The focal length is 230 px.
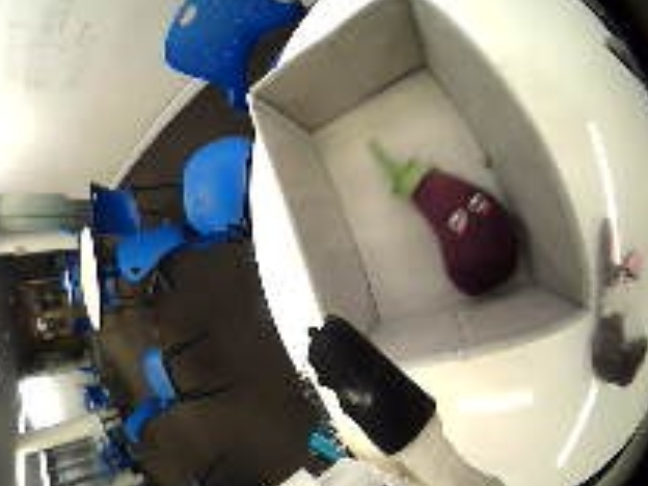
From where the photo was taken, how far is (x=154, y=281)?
2046 mm

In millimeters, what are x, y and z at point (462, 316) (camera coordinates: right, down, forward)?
(154, 74, 239)

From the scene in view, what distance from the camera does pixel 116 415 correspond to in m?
2.918

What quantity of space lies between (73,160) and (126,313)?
235.1 cm

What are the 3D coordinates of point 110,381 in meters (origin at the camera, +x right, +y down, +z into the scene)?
(-4.708, 3.243, 3.332)

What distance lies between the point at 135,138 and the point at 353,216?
2928 mm

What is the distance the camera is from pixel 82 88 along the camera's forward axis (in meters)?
1.033

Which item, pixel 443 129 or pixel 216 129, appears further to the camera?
pixel 216 129

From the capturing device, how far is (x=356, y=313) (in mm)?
281

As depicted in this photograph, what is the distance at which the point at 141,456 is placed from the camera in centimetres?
285.9

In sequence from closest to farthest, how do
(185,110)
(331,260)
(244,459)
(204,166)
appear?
(331,260) → (204,166) → (244,459) → (185,110)

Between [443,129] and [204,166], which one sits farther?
[204,166]

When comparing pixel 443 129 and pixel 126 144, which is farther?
pixel 126 144

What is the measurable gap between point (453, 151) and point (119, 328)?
14.908 ft

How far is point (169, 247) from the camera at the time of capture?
0.610m

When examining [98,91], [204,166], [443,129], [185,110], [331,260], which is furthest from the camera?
[185,110]

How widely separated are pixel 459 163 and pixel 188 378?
2.613 meters

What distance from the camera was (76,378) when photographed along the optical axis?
10.336 ft

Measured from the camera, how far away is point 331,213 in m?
0.321

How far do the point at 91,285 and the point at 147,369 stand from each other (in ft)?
2.784

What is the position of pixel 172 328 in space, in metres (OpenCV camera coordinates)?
(-1.508, 0.885, 1.965)

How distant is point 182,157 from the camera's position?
6.205 feet

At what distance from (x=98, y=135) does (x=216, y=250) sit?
1.966 metres
